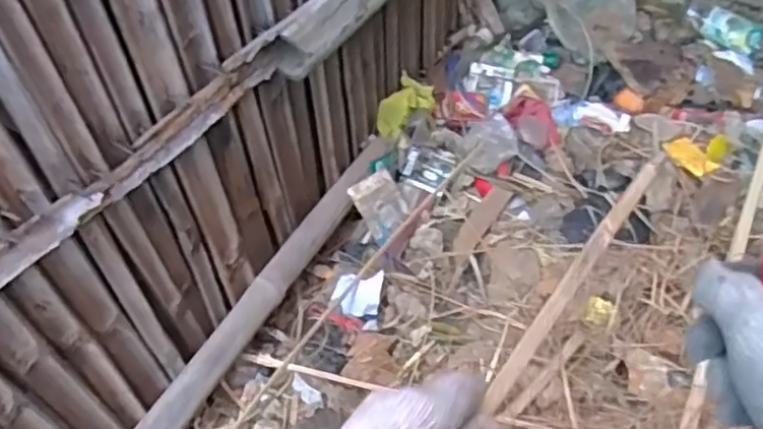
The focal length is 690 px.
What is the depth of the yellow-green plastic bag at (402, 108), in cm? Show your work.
Endpoints: (423, 83), (383, 137)
Actual span ≈ 10.6 cm
Span in the image = √((423 - 383)² + (137 - 83)²) = 67 px
Depth = focal length · actual span / span in the image = 690 · 10.6 / 67 = 109.2 cm
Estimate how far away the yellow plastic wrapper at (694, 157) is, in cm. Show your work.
Endpoints: (672, 140), (707, 174)
Actual span ≈ 7.8 cm
Span in the image = √((707 - 672)² + (174 - 140)²) = 49 px
Depth = focal length · actual span / span in the image = 690 · 7.8 / 49 = 109.8 cm
